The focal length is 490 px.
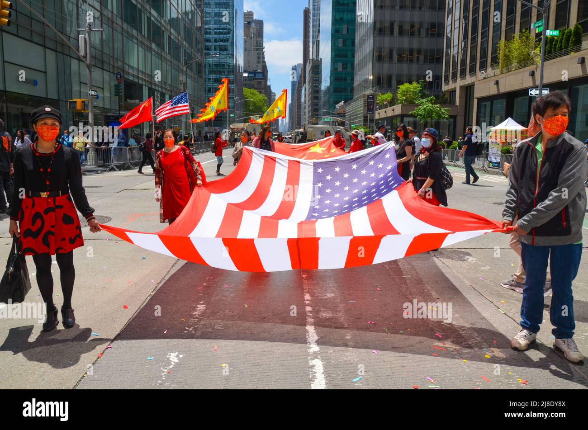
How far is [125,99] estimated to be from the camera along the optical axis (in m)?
41.6

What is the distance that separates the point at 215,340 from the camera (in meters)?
4.47

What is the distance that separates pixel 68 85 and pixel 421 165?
28.9 m

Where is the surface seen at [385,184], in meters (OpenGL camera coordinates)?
(1.48, 0.49, -7.91)

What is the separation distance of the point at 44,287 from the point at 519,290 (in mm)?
5307

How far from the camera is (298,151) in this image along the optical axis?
587 inches

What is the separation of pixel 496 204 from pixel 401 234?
32.5 feet

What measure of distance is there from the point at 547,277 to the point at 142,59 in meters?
45.8

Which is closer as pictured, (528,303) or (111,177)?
(528,303)

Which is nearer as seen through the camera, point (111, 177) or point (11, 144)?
point (11, 144)

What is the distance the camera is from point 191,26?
229ft

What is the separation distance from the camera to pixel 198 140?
59.0m

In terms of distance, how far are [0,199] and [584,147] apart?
11.9 meters

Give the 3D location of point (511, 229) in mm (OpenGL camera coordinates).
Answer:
(1907, -131, -4281)

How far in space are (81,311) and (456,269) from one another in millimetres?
4994

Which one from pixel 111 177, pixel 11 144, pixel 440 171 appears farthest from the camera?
pixel 111 177

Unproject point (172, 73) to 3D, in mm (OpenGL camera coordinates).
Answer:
(-14471, 16869, -58125)

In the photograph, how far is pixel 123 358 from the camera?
13.3 feet

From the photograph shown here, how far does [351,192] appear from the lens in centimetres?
791

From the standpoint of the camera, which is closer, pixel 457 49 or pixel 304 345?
pixel 304 345

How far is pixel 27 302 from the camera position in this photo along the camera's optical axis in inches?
215

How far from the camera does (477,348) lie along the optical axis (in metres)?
4.33
